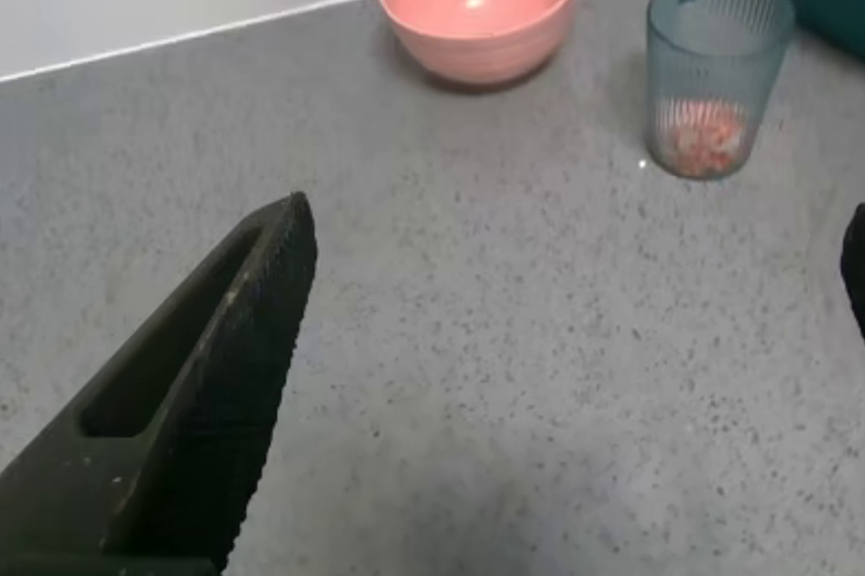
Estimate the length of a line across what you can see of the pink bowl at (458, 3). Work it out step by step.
Physical size ≈ 14.2 cm
Opposite edges: (381, 3), (573, 3)
Size in the image = 573 - 381 = 192 px
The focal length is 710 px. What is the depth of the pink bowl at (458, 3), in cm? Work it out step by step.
Distance from the camera = focal length * physical size / size in the image = 710 * 14.2 / 192 = 52.5 cm
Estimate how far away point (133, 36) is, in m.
0.620
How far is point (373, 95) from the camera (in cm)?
56.0
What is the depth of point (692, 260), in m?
0.441
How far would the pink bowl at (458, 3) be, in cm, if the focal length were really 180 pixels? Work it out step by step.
Distance from the camera = focal length * physical size / size in the image = 180 * 14.2 / 192 = 13.3 cm
